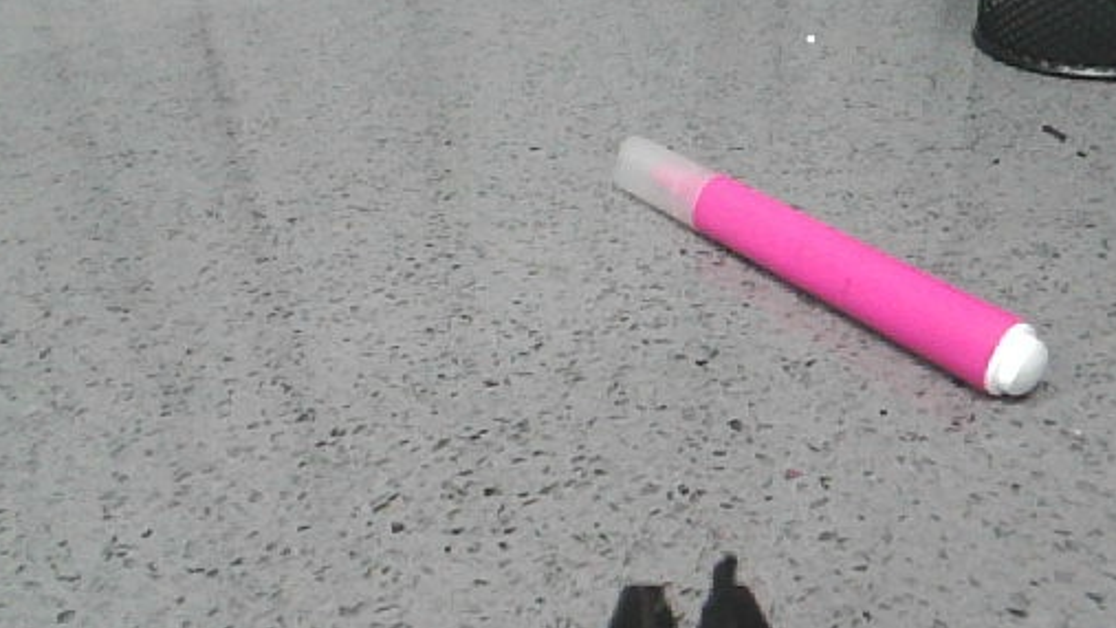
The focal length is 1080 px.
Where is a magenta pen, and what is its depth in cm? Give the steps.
Location: (828, 265)
Opposite edges: (813, 298), (844, 234)
Apparent size = √((844 − 813)² + (298 − 234)²) = 71 px
True size ≈ 1.6 cm
Depth = focal length × true size ÷ apparent size = 1080 × 1.6 ÷ 71 = 24.3 cm
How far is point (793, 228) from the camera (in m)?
0.251
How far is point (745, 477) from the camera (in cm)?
20.2
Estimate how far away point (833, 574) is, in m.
0.182
